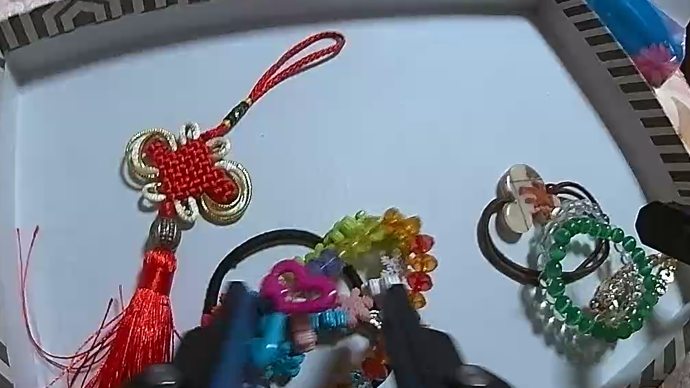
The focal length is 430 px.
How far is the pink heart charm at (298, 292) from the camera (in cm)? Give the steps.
Actual span ≈ 2.3 cm
Opposite edges: (267, 275), (328, 308)
Span in the image = √((328 - 267)² + (308 - 275)²) = 69 px
Depth = focal length · actual span / span in the image = 430 · 2.3 / 69 = 14.3 cm
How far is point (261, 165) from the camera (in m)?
0.16
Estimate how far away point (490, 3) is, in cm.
23.3
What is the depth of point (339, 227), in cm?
15.0
